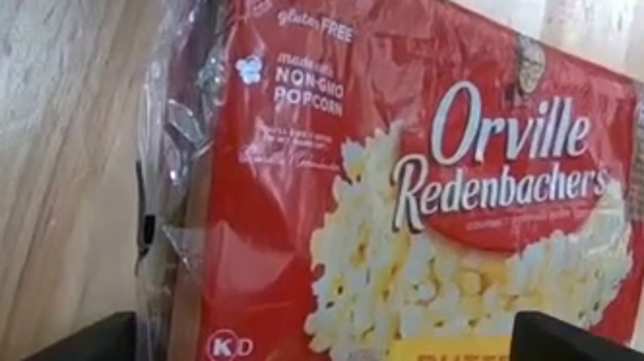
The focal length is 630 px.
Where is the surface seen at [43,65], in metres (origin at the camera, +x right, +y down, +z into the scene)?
(-0.042, -0.018, 0.093)

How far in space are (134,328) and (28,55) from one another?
4.6 centimetres

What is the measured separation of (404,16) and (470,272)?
2.07 inches

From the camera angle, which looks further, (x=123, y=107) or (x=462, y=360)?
(x=462, y=360)

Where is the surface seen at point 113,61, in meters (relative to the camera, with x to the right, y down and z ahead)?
(-0.034, -0.019, 0.100)

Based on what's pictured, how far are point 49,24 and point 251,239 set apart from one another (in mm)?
45

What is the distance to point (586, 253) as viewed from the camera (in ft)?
0.514

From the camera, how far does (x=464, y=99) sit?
0.124 meters

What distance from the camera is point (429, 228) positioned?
121 mm

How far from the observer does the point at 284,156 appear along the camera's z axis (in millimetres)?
98

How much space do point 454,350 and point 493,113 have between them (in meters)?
0.049

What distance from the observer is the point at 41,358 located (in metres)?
0.079

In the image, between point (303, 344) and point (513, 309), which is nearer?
point (303, 344)

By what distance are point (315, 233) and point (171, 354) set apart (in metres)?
0.030

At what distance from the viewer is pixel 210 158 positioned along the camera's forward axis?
0.091 m

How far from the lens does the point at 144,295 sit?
0.103 m

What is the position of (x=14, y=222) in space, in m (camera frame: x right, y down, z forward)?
(-0.047, 0.006, 0.092)

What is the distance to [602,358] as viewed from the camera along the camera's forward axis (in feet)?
0.284

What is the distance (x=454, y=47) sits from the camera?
4.80 inches

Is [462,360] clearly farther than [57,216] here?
Yes

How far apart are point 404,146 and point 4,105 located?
0.066 m
